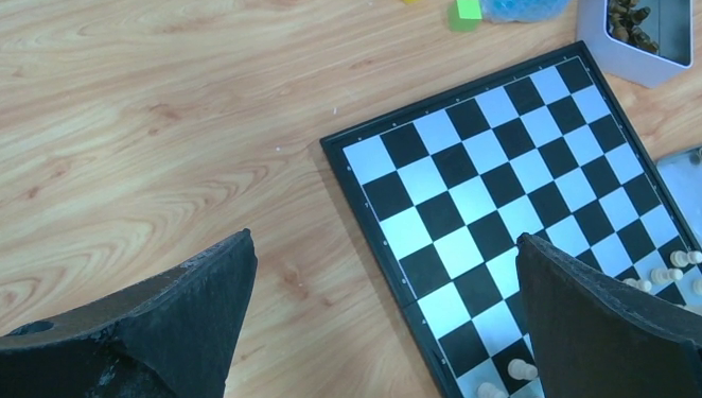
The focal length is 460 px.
Are the camera and the spot at pixel (389,154) separated by more than 30 cm? (yes/no)
Answer:
yes
depth of the spot at pixel (351,119)
(Unit: cm)
Answer:
It's 43 cm away.
what is distance of the spot at pixel (123,111) to the camera
(Unit: cm)
Answer:
It's about 39 cm away.
Could you work out the distance between the spot at pixel (281,190) and the spot at pixel (624,15)? (Unit: cm)
Answer:
I'd say 45 cm.
Between the spot at pixel (351,119) and the spot at pixel (649,139), what's the distance? (Unit: cm)
Answer:
34 cm or so.
Give the range difference of the spot at pixel (649,139) relative to the spot at pixel (568,386). (Unit: cm)
Answer:
By about 39 cm.
whether the spot at pixel (281,190) is farther from the viewer than the spot at pixel (624,15)
(yes/no)
Answer:
no
